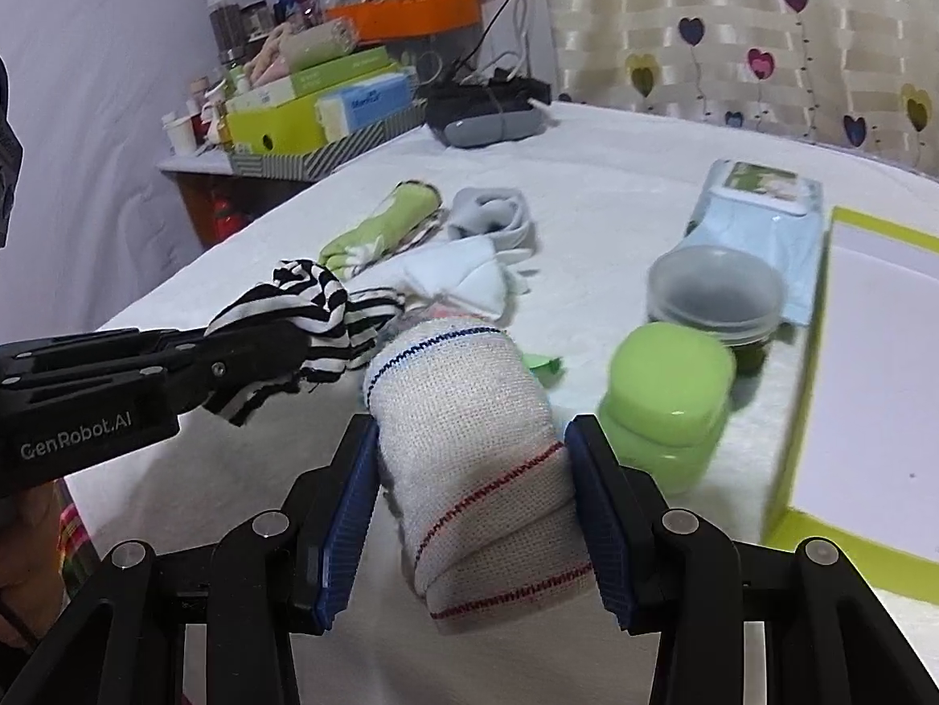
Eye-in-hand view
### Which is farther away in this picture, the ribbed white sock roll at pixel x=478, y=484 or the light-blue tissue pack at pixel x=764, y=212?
The light-blue tissue pack, I'd say.

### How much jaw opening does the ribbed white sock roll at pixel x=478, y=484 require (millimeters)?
Roughly 41 mm.

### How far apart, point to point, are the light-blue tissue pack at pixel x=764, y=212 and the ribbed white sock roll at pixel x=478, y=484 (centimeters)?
They're about 23.9 cm apart.

